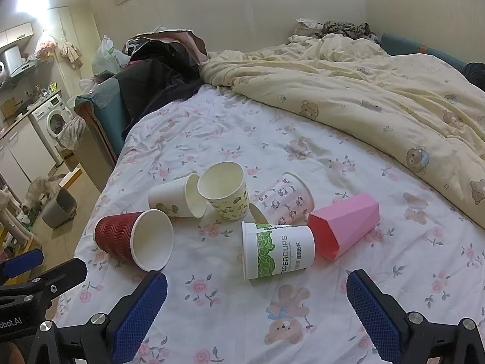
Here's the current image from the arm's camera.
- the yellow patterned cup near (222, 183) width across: 6 centimetres
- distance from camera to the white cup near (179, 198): 31 centimetres
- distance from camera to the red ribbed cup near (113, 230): 26 centimetres
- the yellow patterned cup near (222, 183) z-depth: 30 centimetres
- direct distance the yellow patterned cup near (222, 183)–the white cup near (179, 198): 7 centimetres
